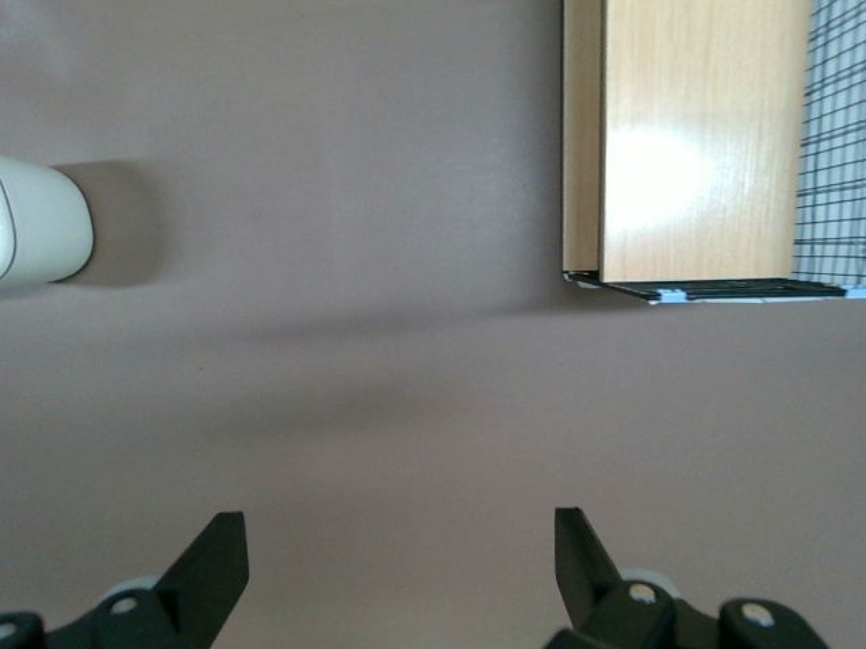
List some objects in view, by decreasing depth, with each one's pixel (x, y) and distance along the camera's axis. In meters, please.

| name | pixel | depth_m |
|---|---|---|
| white cylindrical container | [46, 230] | 0.503 |
| light wooden box | [684, 118] | 0.409 |

